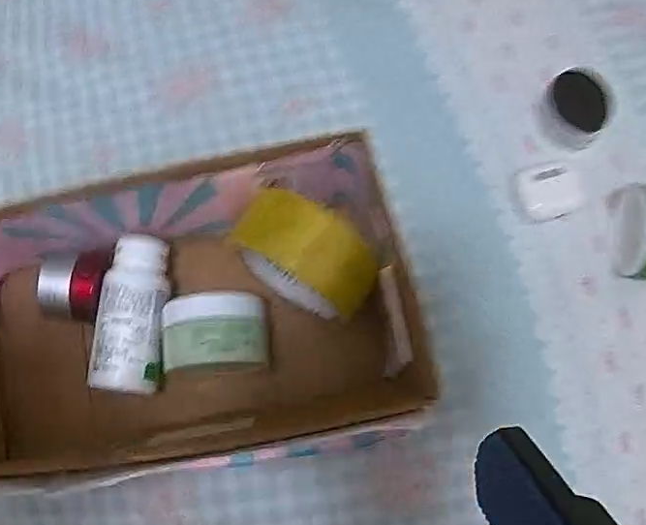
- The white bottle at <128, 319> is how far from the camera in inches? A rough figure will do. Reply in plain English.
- The camera depth at the white bottle at <128, 319> is 15 in.
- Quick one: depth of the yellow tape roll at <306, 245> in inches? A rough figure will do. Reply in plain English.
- The yellow tape roll at <306, 245> appears at a camera distance of 13 in.
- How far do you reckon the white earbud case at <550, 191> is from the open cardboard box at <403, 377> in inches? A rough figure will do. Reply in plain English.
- A string stretched from the white earbud case at <550, 191> to the open cardboard box at <403, 377> would measure 8 in.
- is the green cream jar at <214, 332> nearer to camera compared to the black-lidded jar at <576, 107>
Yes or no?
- yes
